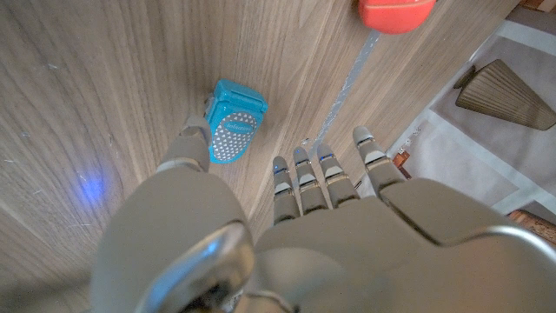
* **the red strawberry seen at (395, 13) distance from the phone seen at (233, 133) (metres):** 0.167
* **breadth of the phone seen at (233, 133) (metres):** 0.049
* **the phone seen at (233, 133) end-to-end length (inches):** 3.1
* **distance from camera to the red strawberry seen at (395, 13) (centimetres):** 15.8
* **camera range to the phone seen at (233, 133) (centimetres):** 18.8
